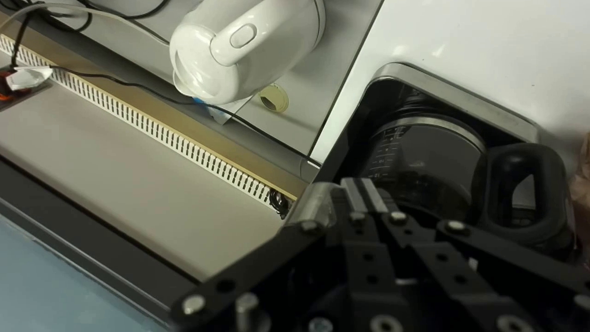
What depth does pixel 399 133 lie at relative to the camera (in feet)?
1.160

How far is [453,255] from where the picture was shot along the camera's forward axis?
9.9 cm

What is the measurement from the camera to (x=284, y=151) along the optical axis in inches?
30.01

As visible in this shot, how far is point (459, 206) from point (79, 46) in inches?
36.48

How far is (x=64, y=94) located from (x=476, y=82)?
0.831m

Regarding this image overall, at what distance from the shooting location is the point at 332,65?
0.595m

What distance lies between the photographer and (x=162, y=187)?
67.9 cm

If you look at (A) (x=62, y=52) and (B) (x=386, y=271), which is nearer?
(B) (x=386, y=271)

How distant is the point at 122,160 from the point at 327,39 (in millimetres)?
475

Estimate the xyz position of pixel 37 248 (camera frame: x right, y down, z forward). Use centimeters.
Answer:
(-45.9, 14.4, 60.2)

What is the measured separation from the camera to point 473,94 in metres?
0.384

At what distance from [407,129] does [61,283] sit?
0.631m

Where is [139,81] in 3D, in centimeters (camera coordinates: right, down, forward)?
(-37.1, -20.3, 80.4)

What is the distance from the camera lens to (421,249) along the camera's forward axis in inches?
4.03

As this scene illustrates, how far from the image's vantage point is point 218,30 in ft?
1.283

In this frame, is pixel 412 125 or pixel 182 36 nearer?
pixel 412 125

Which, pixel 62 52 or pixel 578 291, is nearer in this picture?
pixel 578 291
